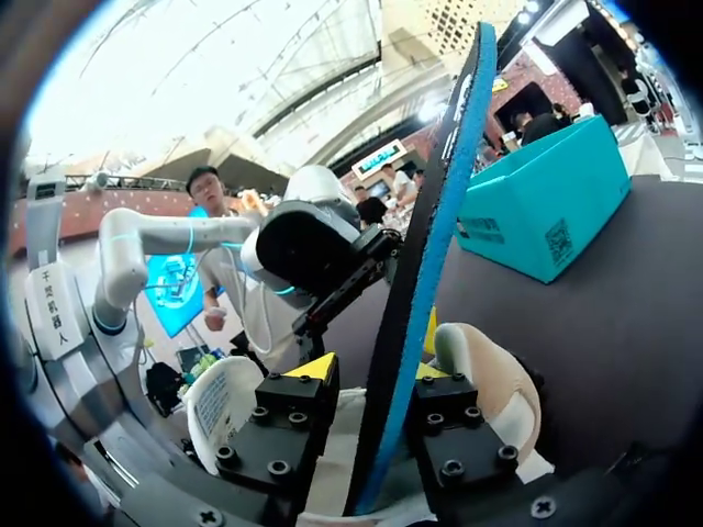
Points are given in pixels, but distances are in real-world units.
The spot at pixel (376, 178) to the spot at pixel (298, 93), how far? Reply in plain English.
3.47 metres
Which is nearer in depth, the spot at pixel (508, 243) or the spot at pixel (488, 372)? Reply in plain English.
The spot at pixel (488, 372), it seems.
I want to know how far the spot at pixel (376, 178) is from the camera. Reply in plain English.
About 6.70 metres from the camera.
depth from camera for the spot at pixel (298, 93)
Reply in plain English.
It's roughly 4.28 metres from the lens.
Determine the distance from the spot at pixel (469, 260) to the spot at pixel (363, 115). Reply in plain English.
Approximately 6.59 metres.
